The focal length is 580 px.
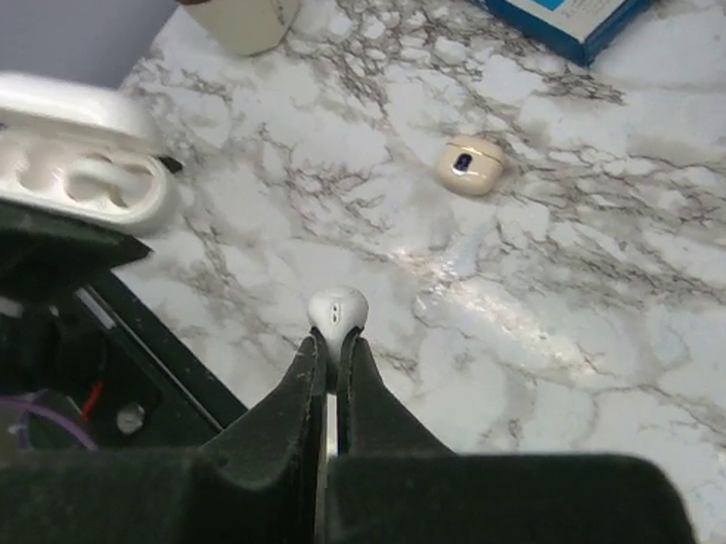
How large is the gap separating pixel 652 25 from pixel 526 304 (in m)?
0.249

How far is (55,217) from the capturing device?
0.184 meters

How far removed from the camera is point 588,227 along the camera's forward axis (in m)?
0.429

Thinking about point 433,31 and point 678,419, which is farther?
point 433,31

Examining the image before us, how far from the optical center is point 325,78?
583 millimetres

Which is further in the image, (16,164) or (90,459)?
(16,164)

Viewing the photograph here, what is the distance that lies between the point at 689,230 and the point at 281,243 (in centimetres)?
33.4

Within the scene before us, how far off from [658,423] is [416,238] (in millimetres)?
224

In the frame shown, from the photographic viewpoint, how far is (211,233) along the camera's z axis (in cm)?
57.8

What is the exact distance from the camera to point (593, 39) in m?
0.448

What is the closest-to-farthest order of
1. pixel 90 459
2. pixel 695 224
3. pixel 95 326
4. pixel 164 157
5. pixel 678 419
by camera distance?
pixel 90 459, pixel 164 157, pixel 678 419, pixel 695 224, pixel 95 326

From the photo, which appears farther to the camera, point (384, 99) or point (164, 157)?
point (384, 99)

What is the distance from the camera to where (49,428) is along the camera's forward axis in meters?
0.579

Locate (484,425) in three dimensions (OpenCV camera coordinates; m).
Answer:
(0.087, 0.109, 0.413)

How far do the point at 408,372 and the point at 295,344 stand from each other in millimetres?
106

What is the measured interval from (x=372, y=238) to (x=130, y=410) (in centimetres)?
27.8

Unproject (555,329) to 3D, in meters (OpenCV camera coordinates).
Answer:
(0.138, 0.041, 0.415)

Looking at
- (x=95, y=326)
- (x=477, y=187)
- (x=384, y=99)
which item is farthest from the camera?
(x=95, y=326)

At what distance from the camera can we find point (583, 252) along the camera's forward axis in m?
0.424

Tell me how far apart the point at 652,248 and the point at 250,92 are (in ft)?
1.406

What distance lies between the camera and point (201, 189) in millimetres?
604

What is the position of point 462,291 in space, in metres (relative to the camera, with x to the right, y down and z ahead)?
(0.078, 0.015, 0.452)

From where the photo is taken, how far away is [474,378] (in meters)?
0.427
